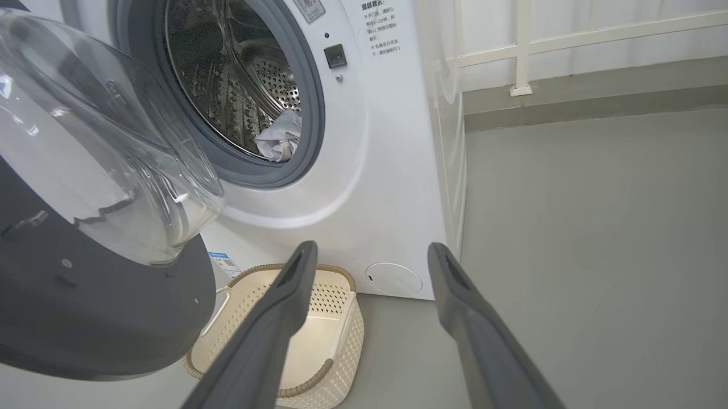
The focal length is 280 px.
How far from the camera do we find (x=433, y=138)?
0.31 meters

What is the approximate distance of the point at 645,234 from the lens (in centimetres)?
48.6

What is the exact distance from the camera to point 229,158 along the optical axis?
48.5cm

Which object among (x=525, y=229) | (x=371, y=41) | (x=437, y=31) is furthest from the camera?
(x=525, y=229)

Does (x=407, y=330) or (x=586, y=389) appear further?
(x=407, y=330)

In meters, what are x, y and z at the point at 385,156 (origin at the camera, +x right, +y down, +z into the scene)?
(0.025, -0.058, 0.340)

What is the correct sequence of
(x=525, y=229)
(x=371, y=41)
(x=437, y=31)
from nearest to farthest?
(x=371, y=41)
(x=437, y=31)
(x=525, y=229)

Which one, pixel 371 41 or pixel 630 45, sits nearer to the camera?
pixel 371 41

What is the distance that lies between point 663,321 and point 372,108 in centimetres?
49.5

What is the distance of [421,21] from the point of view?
25.5cm

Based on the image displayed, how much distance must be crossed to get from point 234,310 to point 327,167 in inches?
13.73

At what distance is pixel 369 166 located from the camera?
356 millimetres

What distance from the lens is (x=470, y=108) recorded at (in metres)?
0.93

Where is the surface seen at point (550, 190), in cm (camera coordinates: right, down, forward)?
(44.5, -3.4, 65.8)

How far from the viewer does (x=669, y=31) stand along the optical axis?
737mm

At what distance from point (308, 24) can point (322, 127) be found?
0.12 m

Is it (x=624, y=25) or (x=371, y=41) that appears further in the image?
(x=624, y=25)

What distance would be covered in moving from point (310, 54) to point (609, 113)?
3.229 ft

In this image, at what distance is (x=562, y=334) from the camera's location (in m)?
0.40

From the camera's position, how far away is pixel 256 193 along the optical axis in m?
0.48

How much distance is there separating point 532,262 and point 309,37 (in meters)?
0.51

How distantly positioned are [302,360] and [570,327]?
0.44 m

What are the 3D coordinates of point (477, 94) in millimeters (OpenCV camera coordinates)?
(398, -388, 976)
